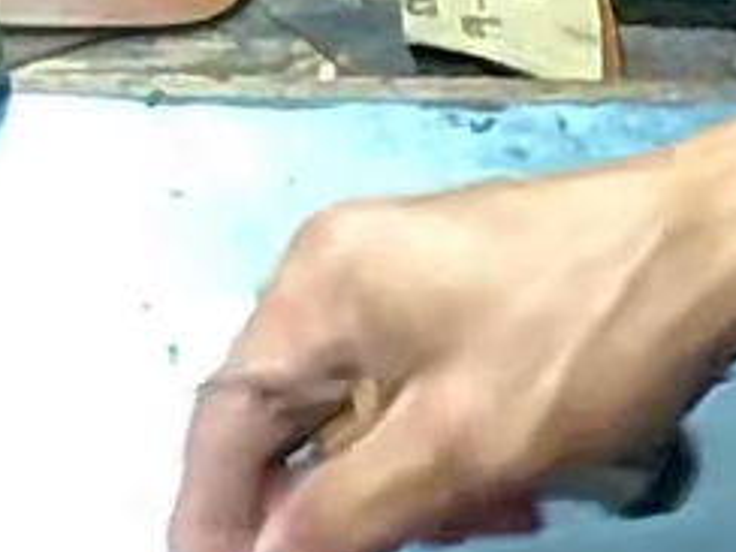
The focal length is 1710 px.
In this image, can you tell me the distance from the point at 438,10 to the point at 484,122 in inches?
3.33

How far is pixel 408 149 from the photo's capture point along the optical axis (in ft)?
1.834

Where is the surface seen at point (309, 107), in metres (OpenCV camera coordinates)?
(-0.020, -0.056, 0.569)

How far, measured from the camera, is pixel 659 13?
25.57 inches

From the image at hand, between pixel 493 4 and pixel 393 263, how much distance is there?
1.066 ft

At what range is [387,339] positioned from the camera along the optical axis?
327 mm

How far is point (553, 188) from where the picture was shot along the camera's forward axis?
0.337m

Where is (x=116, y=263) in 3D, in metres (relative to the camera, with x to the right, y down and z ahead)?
(-0.077, -0.004, 0.521)

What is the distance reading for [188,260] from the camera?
20.45 inches

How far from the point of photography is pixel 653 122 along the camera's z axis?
56.1 cm

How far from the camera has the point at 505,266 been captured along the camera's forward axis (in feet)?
1.069

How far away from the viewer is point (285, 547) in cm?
34.3

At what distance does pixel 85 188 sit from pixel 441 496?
252 mm

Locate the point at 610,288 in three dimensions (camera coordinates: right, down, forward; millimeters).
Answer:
(45, 2, 316)

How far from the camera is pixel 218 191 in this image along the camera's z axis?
21.46 inches
